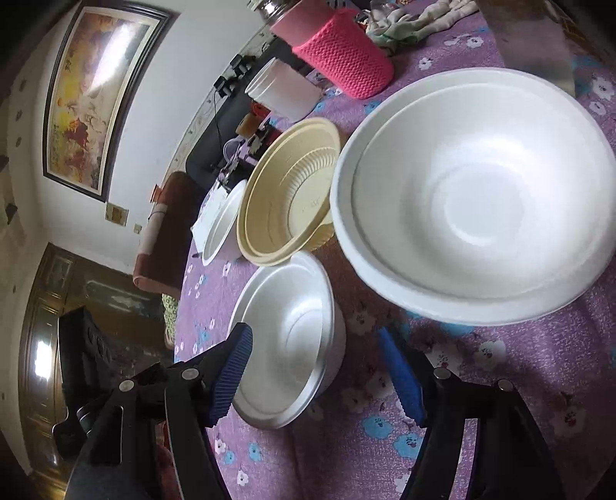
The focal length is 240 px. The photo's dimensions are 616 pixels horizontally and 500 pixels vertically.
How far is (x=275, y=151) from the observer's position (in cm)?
23.5

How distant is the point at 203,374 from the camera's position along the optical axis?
0.251ft

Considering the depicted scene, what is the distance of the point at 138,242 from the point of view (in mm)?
2307

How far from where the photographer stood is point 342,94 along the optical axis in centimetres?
28.0

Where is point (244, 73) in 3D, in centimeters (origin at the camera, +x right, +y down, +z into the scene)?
(-41.6, -114.3, 102.6)

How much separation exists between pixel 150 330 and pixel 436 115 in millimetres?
3597

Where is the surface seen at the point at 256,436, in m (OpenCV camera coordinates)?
(-0.060, 0.179, 0.194)

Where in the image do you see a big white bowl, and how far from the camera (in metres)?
(473, 200), 0.116 metres

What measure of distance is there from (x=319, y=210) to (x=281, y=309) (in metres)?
0.097

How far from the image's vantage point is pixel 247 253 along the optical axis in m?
0.216

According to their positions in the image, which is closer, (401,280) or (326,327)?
(401,280)

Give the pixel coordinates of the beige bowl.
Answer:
(289, 192)

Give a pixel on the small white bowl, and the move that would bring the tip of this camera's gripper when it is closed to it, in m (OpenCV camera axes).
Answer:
(292,339), offset (-0.020, 0.028, 0.070)

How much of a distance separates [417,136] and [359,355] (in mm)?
150

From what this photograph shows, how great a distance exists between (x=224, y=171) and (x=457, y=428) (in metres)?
0.423

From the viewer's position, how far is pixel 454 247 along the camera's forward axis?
0.118 metres

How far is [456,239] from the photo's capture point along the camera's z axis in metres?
0.119

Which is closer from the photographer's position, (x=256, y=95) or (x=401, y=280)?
(x=401, y=280)

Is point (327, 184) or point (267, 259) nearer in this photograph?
point (267, 259)

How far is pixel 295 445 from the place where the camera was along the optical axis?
0.517 feet
